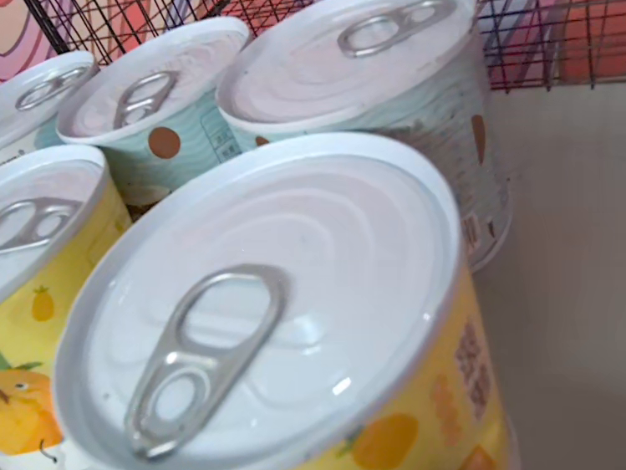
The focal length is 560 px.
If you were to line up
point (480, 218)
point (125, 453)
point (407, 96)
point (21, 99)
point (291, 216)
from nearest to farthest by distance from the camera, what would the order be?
1. point (125, 453)
2. point (291, 216)
3. point (407, 96)
4. point (480, 218)
5. point (21, 99)

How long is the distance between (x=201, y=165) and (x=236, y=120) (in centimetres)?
3.7

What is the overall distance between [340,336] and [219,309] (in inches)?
0.99

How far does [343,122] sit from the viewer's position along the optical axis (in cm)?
13.0

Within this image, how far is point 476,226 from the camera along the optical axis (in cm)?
15.7

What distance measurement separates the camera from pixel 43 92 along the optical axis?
0.755 feet

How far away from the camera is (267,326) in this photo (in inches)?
3.43

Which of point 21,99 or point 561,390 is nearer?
point 561,390

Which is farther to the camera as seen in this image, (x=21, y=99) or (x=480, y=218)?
(x=21, y=99)

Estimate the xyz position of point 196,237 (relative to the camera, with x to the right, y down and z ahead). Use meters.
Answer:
(-0.024, 0.000, 0.114)

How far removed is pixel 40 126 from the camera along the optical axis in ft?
0.680

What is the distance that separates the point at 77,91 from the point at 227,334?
0.158 meters

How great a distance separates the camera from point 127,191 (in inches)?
7.12

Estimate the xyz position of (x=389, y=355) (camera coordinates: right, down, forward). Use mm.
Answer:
(10, 14, 75)

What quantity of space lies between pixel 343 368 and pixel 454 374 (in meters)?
0.016

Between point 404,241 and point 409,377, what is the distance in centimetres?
2.3

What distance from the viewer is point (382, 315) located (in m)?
0.080

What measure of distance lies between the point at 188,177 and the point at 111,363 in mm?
89

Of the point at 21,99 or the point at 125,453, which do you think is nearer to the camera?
the point at 125,453

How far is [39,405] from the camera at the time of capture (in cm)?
14.8

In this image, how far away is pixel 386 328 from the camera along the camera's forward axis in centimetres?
7.8

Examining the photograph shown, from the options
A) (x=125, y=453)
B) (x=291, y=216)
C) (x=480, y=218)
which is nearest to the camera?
(x=125, y=453)

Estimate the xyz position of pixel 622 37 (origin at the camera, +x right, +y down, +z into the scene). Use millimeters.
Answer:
(190, -115, 350)
